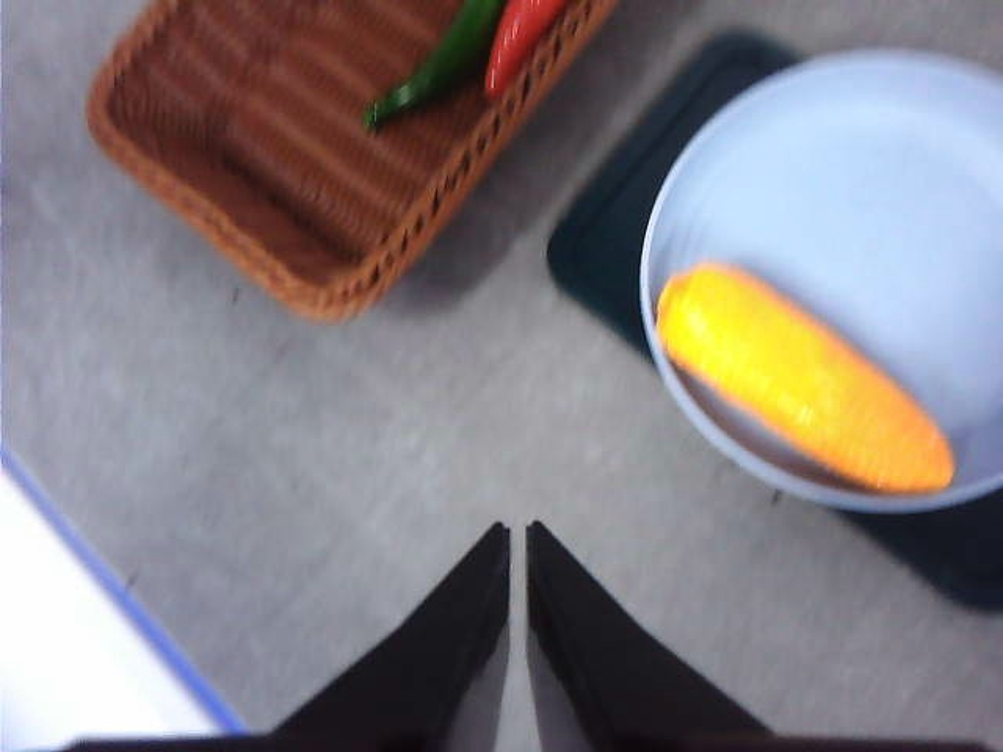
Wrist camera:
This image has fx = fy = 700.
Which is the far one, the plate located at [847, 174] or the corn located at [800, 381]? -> plate
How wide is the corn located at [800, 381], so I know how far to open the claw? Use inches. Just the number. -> 1.9
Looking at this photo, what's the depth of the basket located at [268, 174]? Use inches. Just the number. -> 15.4
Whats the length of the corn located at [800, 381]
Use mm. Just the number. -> 140
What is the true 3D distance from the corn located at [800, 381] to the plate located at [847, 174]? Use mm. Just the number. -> 122
